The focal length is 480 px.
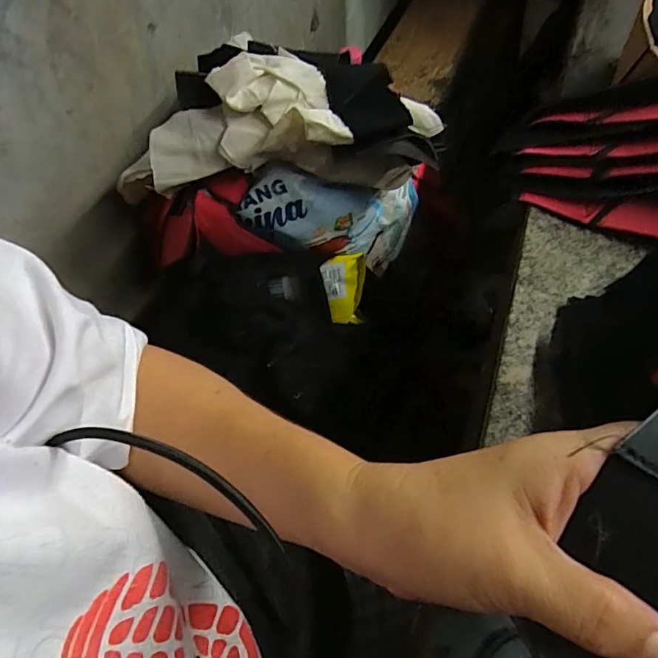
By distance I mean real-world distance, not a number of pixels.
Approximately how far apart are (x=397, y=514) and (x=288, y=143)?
1.255 ft

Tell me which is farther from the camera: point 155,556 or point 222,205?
point 222,205

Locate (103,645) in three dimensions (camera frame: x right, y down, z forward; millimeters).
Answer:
(-95, 133, 204)

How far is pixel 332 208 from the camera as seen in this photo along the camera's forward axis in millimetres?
551

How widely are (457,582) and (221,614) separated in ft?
0.631

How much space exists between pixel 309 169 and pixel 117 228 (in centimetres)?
30.4

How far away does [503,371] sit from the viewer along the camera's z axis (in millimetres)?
319

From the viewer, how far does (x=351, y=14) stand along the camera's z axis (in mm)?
1081

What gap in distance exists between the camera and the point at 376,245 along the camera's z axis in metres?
0.596

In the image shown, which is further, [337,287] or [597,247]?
[337,287]

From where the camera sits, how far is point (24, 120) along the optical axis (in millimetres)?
487

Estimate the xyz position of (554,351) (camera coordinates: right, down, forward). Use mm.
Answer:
(152, 15, 326)

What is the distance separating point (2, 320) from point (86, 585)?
11.5 cm

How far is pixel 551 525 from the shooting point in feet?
0.533

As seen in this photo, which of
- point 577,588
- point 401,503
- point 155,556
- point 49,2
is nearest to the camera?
point 577,588

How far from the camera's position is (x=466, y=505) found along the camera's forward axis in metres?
0.168

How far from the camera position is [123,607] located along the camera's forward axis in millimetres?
214

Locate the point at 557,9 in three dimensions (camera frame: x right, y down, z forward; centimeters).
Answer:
(61.2, -85.8, 130.0)

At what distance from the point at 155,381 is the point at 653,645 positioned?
0.253 m

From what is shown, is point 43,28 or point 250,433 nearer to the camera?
point 250,433

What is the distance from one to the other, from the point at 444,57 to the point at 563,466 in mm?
1072

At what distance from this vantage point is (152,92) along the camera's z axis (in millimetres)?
622

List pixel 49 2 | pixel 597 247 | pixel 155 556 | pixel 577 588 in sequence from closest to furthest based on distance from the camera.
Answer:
pixel 577 588 → pixel 155 556 → pixel 597 247 → pixel 49 2
